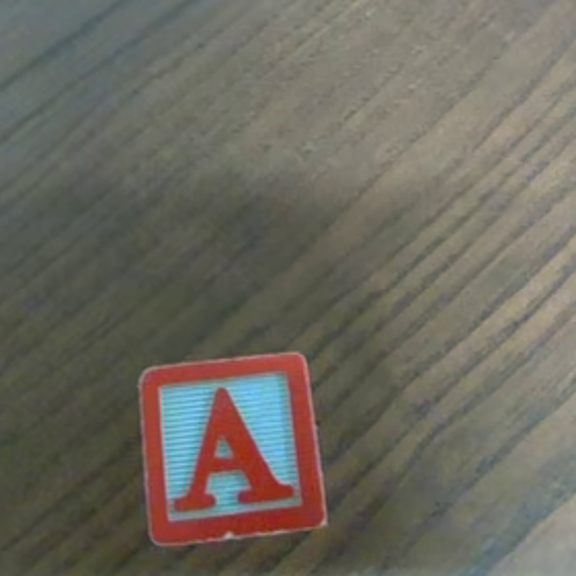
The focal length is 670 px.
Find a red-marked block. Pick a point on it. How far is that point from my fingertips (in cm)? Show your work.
Where the fingertips would meet: at (258, 498), depth ≈ 9.5 cm
Red-marked block: at (230, 445), depth ≈ 11.4 cm
Ahead = object depth − fingertip depth = 11.4 − 9.5 = 1.9 cm
Right of the fingertips ≈ -0.5 cm
Down from the fingertips ≈ -0.2 cm
Distance = √(ahead² + right² + down²) = √(1.9² + (-0.5)² + (-0.2)²) = 2.0 cm
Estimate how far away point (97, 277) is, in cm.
15.4
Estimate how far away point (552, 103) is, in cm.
16.9
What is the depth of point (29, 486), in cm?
14.1
